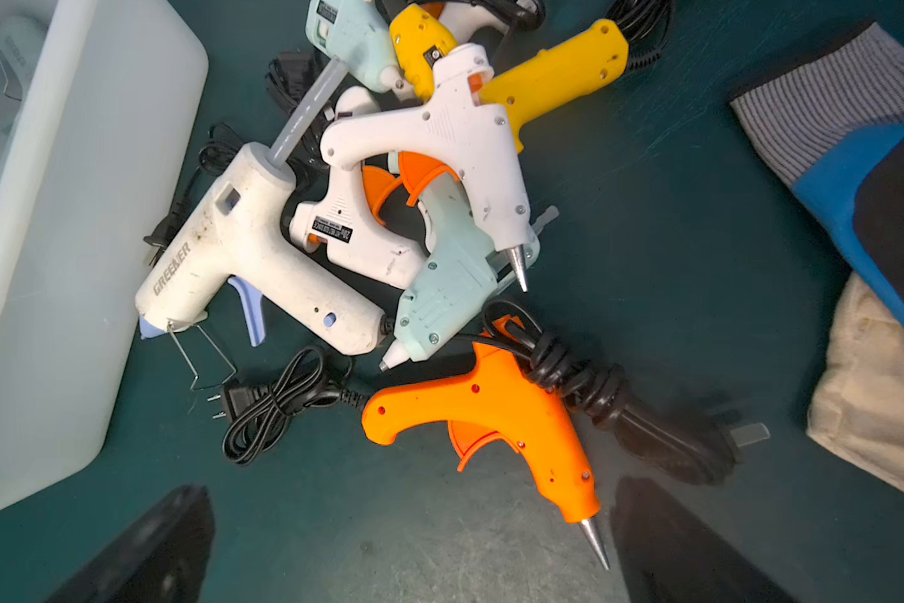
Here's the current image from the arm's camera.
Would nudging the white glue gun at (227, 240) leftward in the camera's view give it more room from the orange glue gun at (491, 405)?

Yes.

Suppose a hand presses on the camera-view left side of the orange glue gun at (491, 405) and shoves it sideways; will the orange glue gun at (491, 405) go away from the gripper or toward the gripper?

Away from the gripper.

